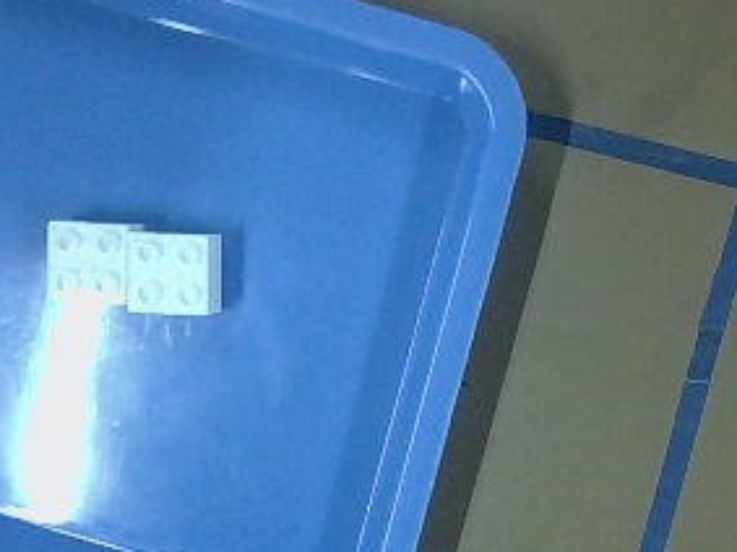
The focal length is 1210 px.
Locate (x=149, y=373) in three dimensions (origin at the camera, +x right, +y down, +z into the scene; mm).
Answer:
(-90, 41, 520)

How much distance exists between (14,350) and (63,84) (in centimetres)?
11.2

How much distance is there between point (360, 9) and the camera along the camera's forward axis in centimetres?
46.4

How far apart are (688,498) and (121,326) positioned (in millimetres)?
245

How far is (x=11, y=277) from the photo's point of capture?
528 mm

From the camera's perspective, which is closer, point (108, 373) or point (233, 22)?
point (233, 22)

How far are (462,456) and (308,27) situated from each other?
0.593ft

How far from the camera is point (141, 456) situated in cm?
52.3

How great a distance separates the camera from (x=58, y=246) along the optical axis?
1.642 ft

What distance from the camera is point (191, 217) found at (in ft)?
1.679

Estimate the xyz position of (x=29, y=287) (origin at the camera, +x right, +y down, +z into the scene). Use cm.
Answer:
(-13.8, 0.6, 52.6)

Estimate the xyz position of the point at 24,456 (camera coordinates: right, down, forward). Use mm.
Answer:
(-143, 77, 532)

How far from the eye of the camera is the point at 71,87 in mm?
517

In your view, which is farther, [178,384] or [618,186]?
[178,384]

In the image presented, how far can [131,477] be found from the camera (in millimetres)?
525

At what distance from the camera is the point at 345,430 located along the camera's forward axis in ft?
1.662

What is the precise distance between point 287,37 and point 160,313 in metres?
0.120

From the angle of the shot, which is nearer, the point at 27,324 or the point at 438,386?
the point at 438,386

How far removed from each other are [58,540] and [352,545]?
12.4 centimetres

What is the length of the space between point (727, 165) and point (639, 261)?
52 millimetres

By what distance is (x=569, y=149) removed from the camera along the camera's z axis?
48.3 cm
